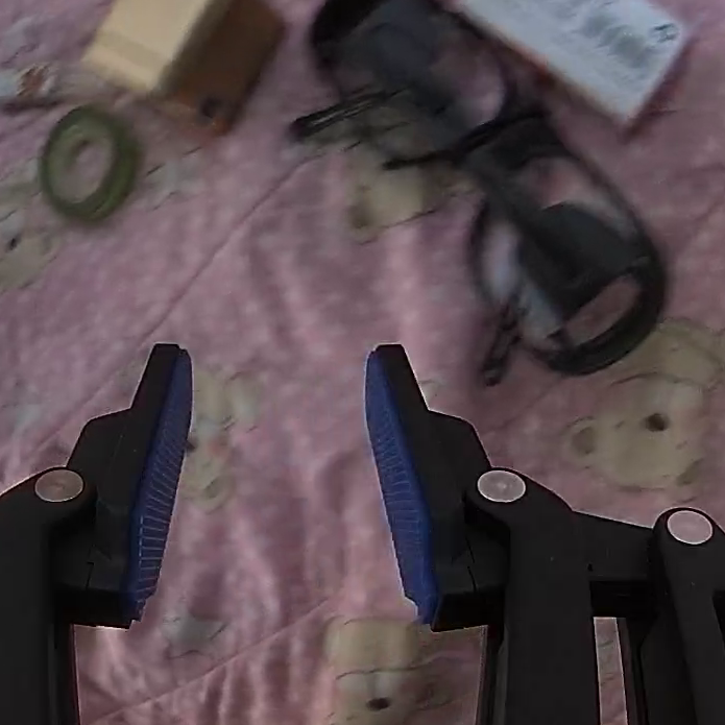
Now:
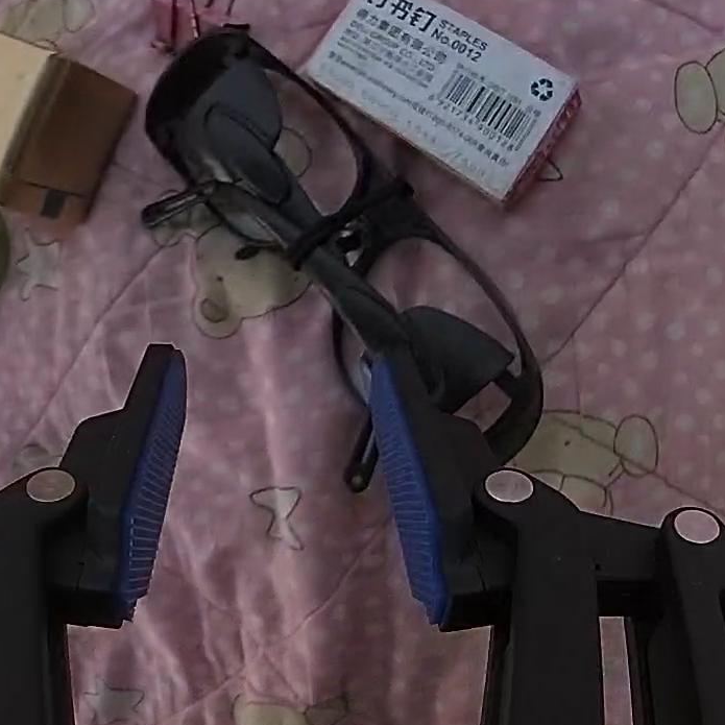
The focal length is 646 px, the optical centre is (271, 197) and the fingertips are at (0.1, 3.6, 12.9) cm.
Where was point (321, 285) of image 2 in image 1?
[472, 188]
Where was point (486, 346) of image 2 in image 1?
[618, 246]
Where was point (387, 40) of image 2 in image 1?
out of view
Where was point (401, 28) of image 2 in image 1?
out of view
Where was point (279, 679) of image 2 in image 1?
[385, 593]
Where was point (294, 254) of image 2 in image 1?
[453, 154]
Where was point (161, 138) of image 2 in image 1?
[318, 56]
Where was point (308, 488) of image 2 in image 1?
[443, 383]
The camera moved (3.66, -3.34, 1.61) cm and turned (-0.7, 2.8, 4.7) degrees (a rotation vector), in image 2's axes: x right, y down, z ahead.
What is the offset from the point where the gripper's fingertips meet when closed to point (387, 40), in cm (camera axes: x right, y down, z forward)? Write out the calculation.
Match in image 1: out of view, so can't triangulate
Estimated depth ≈ 17.3 cm
Right of the camera ≈ 3.2 cm
Down from the camera ≈ -4.4 cm
From the fingertips = (right, down, depth) − fingertips = (3.2, -4.4, 17.3) − (0.1, 3.6, 12.9) = (3.1, -8.0, 4.4) cm
Would the fingertips close on that exact spot? no
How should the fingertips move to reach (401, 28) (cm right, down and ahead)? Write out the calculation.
Match in image 1: out of view, so can't triangulate
Estimated depth ≈ 17.2 cm
Right of the camera ≈ 3.6 cm
Down from the camera ≈ -4.7 cm
From the fingertips = (right, down, depth) − fingertips = (3.6, -4.7, 17.2) − (0.1, 3.6, 12.9) = (3.5, -8.3, 4.3) cm
Would the fingertips close on that exact spot? no
